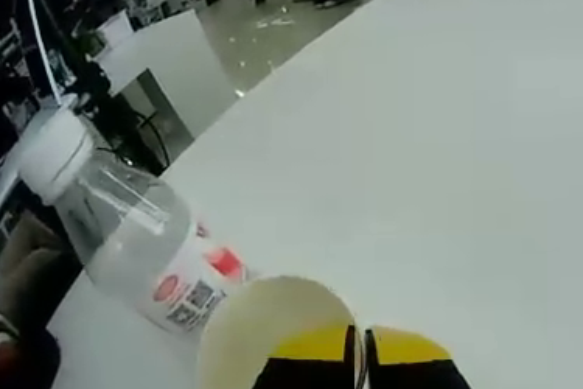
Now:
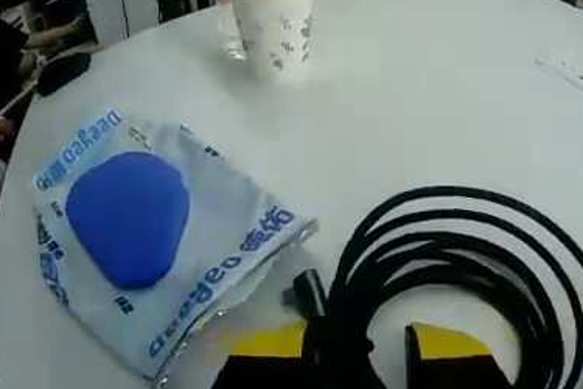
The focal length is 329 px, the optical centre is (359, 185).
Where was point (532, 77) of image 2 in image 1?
out of view
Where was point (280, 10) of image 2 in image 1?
out of view
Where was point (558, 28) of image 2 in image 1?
out of view
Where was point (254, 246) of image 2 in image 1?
out of view
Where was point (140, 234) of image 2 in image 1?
out of view
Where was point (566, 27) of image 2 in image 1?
out of view
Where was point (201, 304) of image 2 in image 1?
out of view
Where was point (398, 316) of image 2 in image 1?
out of view
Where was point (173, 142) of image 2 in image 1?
out of view
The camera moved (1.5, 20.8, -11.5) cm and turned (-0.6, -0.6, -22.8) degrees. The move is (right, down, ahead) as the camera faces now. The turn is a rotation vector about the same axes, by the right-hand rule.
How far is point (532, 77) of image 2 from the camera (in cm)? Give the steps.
Match in image 1: out of view, so can't triangulate
Estimated depth ≈ 29.7 cm
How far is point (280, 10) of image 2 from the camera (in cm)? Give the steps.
Match in image 1: out of view, so can't triangulate
Estimated depth ≈ 21.6 cm
